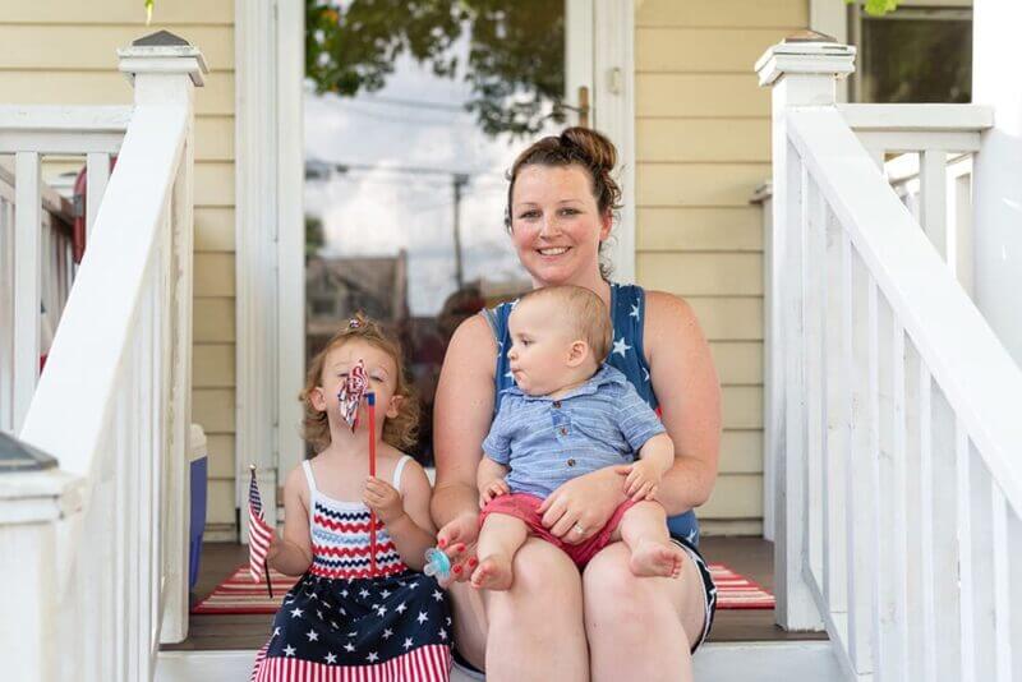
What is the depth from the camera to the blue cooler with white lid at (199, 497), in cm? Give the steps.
Edges: (194, 423), (194, 590)
Actual span across the line of sight ≈ 37.7 cm
Span in pixels = 590 - 423 = 167 px
Focal length ≈ 1210 px
Distance = focal length * actual span / span in pixels = 1210 * 37.7 / 167 = 273.2 cm
